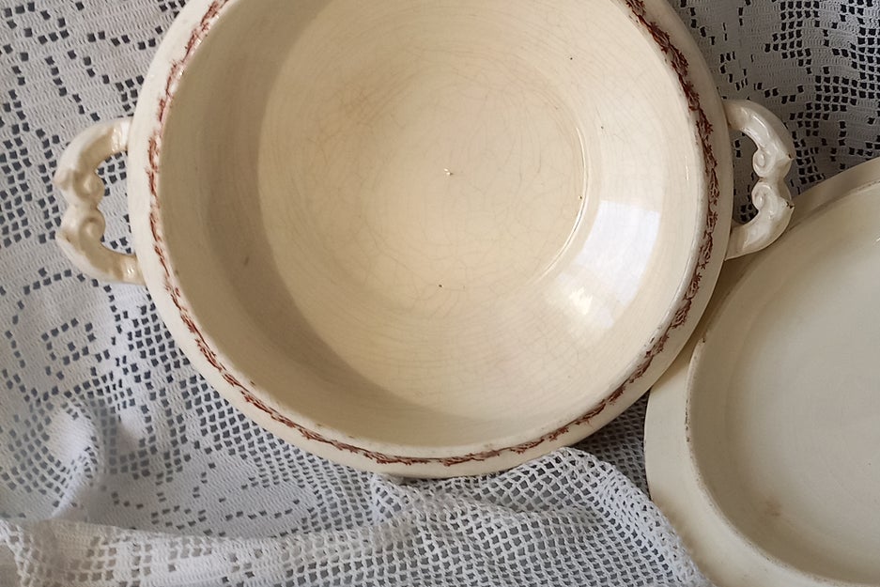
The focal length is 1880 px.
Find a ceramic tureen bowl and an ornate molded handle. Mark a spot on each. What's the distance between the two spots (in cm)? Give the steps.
Ceramic tureen bowl: at (426, 183), depth ≈ 75.1 cm
Ornate molded handle: at (87, 204), depth ≈ 70.6 cm
Difference in the image plane ≈ 12.1 cm
Depth difference = 75.1 - 70.6 = 4.5 cm
Distance = √(difference in the image plane² + depth difference²) = √(12.1² + 4.5²) = 12.9 cm
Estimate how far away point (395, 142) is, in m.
0.749
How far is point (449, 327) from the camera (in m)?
0.753
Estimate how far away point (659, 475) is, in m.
0.726
